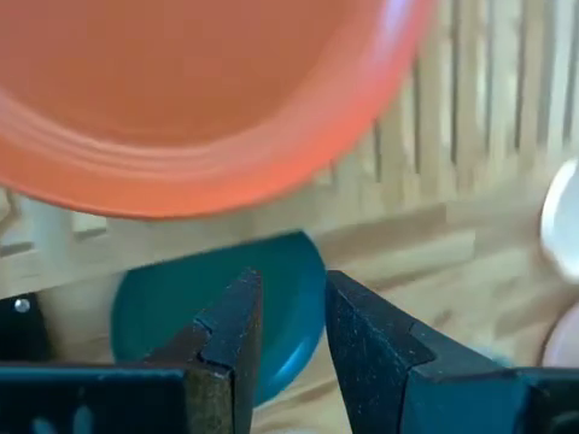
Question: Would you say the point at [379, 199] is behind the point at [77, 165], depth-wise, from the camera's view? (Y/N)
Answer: Y

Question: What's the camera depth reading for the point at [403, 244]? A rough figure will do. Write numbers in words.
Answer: four hundred fifty-six millimetres

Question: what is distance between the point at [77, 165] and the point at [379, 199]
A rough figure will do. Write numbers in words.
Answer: one hundred forty-six millimetres

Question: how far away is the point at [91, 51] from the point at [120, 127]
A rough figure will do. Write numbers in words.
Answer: twenty-seven millimetres

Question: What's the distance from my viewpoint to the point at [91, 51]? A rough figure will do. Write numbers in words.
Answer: one hundred thirty-two millimetres

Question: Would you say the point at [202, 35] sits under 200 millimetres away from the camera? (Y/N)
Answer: Y

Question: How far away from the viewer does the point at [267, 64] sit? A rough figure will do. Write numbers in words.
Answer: one hundred fifty-five millimetres

